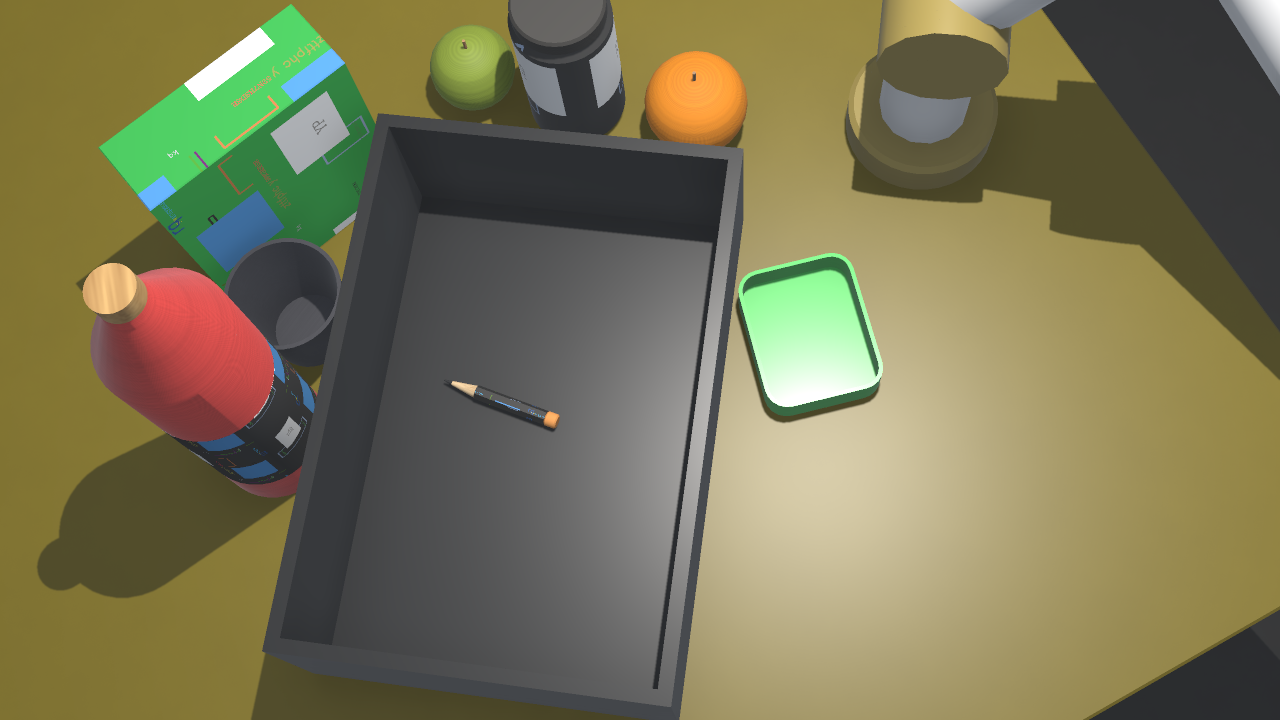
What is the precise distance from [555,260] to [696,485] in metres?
0.261

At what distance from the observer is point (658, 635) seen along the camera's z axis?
1.037 metres

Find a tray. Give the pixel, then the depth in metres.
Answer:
[809, 334], 1.100 metres

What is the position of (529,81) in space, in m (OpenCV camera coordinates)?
(-0.081, -0.205, 1.092)

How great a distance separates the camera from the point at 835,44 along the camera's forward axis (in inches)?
46.42

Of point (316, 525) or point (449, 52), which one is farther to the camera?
point (449, 52)

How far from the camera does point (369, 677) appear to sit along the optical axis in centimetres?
101.2

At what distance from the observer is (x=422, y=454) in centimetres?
109.0

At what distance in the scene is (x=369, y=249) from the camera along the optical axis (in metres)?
1.034

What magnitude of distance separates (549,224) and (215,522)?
33.3 centimetres

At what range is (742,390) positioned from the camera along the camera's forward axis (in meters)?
1.093

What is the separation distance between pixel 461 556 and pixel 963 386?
0.384 meters

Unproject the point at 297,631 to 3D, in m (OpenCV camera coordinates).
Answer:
(-0.224, 0.177, 0.970)

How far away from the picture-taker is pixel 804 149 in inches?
45.34

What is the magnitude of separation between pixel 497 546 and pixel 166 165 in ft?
1.137

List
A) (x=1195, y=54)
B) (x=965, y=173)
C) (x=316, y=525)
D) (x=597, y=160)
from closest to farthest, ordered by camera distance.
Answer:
(x=316, y=525) < (x=597, y=160) < (x=965, y=173) < (x=1195, y=54)

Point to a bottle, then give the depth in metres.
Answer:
[201,373], 0.866 metres

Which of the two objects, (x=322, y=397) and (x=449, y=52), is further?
(x=449, y=52)

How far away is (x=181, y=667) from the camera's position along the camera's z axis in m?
1.055
